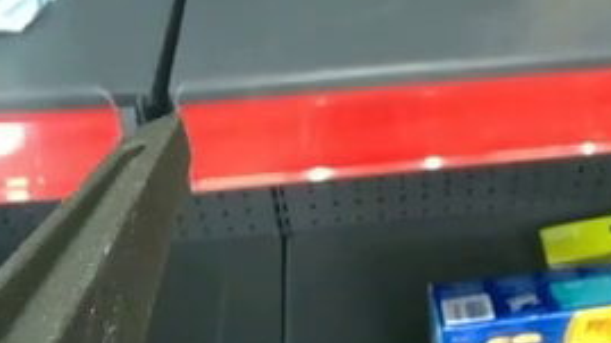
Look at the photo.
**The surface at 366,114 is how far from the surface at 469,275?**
about 0.470 meters

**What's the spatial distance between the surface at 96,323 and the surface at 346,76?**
about 0.253 meters

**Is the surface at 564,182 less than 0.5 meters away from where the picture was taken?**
no

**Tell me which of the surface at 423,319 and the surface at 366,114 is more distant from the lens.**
the surface at 423,319

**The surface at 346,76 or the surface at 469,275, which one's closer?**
the surface at 346,76

